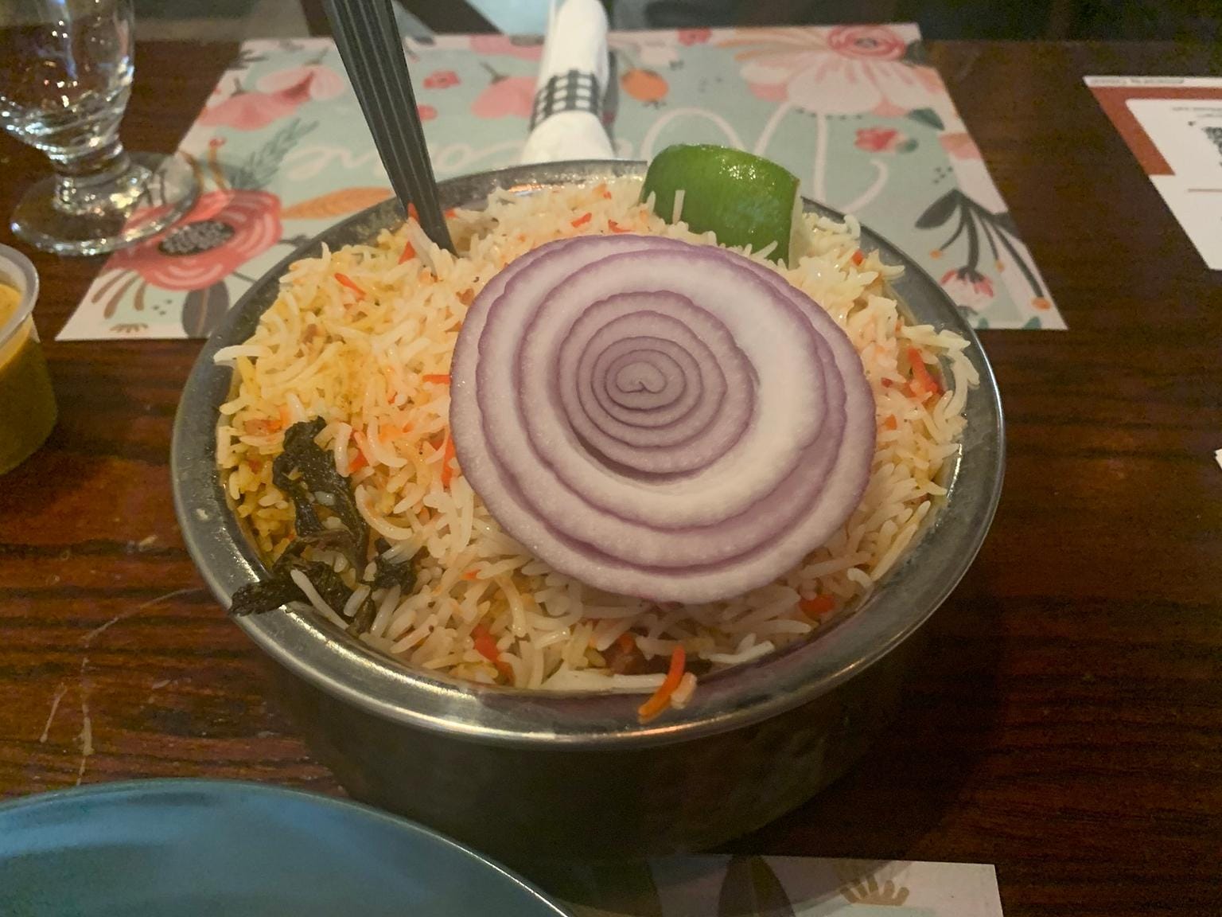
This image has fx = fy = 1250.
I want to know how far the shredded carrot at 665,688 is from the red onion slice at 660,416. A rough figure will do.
6 centimeters.
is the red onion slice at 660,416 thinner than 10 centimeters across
Yes.
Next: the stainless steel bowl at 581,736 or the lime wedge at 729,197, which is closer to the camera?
The stainless steel bowl.
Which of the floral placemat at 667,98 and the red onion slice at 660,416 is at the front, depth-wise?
The red onion slice.
